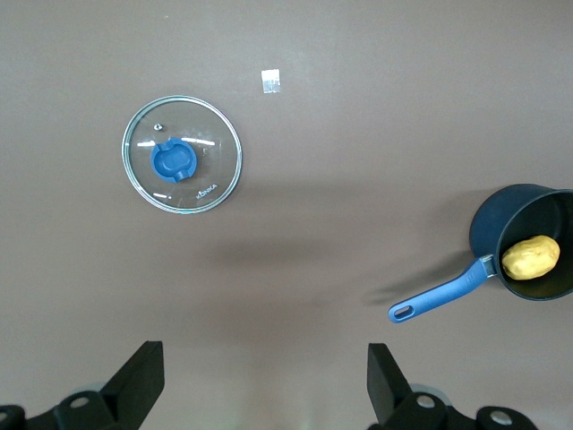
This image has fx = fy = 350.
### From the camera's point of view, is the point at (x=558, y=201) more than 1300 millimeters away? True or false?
False.

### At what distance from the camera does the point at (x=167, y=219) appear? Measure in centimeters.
~53.3 centimeters.

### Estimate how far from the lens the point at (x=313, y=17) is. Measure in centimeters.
~46.9 centimeters.

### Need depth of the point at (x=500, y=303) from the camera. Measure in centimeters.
~60.5 centimeters.

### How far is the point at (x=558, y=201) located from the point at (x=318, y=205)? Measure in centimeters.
~37.3 centimeters.

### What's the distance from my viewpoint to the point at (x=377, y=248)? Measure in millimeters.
~564 millimeters.

